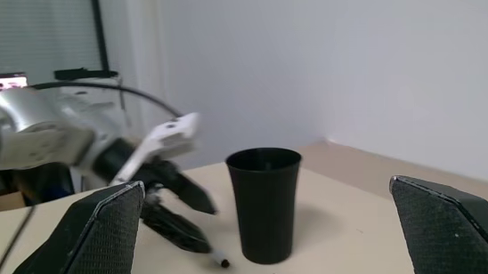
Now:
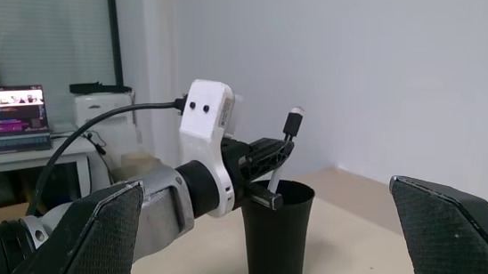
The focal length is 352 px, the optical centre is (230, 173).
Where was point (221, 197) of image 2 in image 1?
moved
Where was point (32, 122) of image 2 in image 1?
hidden
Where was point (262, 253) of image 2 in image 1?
[251, 218]
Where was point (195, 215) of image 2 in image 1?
moved
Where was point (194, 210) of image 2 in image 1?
moved
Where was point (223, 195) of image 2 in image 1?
moved
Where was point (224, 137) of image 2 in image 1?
moved
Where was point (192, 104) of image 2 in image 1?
moved
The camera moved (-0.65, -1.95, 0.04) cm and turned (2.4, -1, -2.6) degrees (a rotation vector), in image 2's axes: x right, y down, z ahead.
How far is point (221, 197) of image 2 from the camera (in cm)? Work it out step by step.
In image 1: it moved, so can't triangulate
Depth ≈ 30.4 cm
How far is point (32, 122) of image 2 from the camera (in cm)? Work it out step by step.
In image 1: hidden, so can't triangulate
Depth ≈ 118.6 cm
